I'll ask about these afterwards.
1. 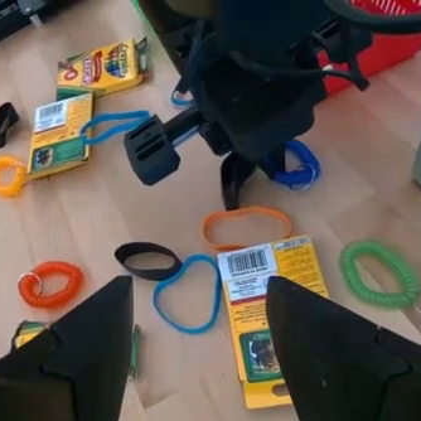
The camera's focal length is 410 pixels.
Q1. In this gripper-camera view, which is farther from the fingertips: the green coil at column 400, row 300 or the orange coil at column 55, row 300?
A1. The orange coil

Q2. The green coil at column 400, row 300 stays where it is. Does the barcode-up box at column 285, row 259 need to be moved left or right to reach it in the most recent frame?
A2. Right

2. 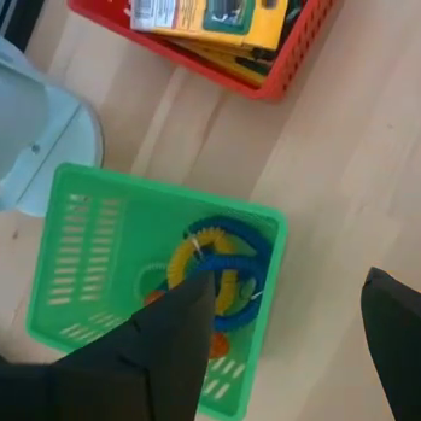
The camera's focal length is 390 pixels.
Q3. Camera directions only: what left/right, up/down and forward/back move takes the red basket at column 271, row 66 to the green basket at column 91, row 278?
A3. Left 12.6 cm, then down 12.5 cm, then forward 6.6 cm

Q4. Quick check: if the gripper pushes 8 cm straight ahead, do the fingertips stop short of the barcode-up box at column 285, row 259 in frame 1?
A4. Yes

